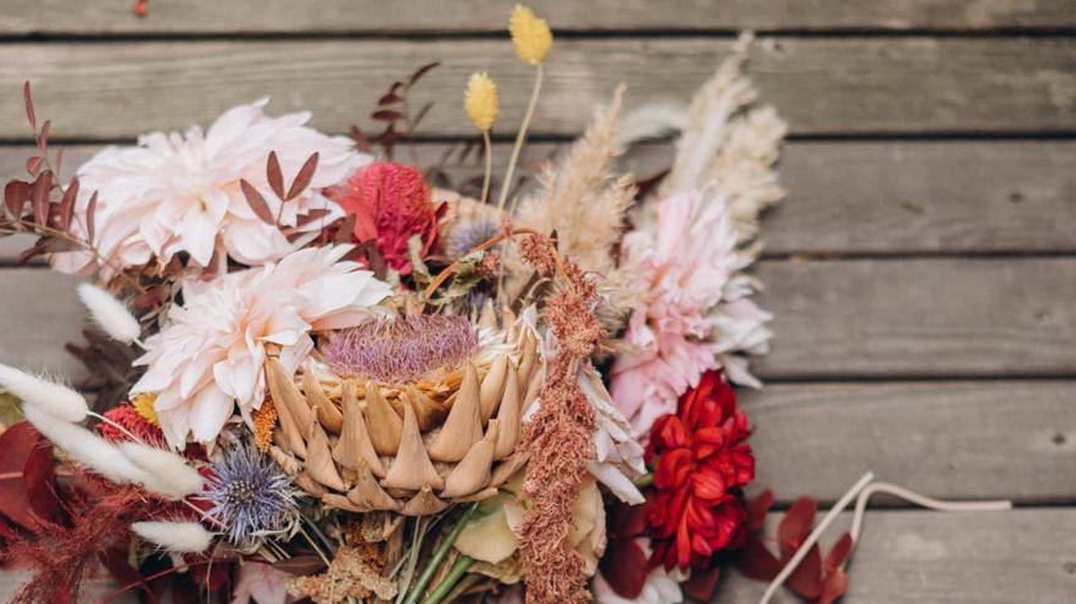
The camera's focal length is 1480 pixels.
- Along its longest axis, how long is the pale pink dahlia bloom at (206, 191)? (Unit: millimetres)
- 190 mm.
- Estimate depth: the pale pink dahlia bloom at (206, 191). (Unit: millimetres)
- It's roughly 853 mm from the lens.
